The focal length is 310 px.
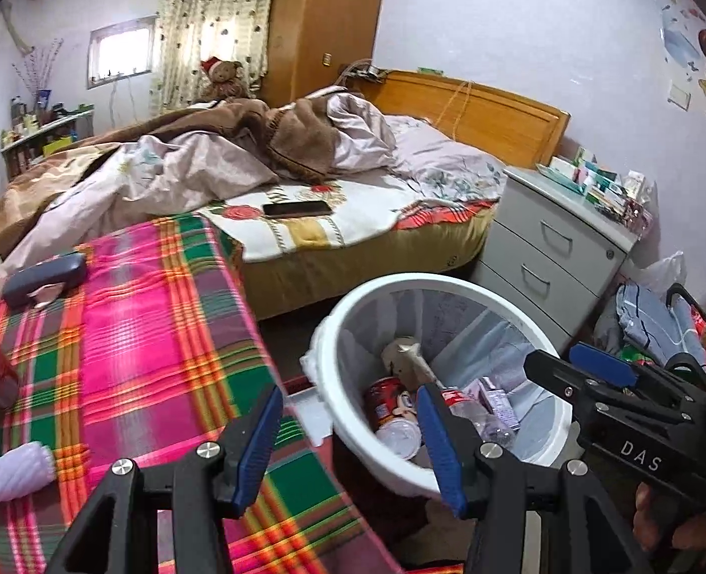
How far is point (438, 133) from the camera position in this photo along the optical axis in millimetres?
1099

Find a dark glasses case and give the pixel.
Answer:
(45, 279)

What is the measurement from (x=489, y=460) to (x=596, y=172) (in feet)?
3.405

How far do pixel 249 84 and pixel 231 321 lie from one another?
97.46 inches

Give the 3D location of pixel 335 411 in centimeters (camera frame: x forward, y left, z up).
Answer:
(19.3, 1.1, -8.2)

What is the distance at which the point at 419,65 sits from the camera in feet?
4.459

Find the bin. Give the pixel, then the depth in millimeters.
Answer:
[338, 327], 254 millimeters

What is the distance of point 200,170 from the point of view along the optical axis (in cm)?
63.5

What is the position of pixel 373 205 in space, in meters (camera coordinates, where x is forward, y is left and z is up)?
(0.759, -0.052, 0.206)

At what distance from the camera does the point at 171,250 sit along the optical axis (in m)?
0.320

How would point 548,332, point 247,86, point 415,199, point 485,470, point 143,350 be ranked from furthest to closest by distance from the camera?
point 247,86 > point 415,199 > point 548,332 > point 143,350 > point 485,470

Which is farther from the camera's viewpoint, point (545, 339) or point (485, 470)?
point (545, 339)

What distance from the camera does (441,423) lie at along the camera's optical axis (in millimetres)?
89

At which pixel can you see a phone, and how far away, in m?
[298, 210], 0.688 m

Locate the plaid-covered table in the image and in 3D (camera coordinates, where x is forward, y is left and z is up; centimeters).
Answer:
(143, 347), at (21.0, 17.4, -4.6)

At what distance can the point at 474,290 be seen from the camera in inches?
12.85

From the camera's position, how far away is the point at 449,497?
0.224ft

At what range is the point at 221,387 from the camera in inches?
7.79

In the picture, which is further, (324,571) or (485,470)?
(324,571)

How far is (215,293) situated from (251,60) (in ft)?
8.046

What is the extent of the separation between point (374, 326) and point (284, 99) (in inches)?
77.23

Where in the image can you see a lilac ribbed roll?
(7, 472)
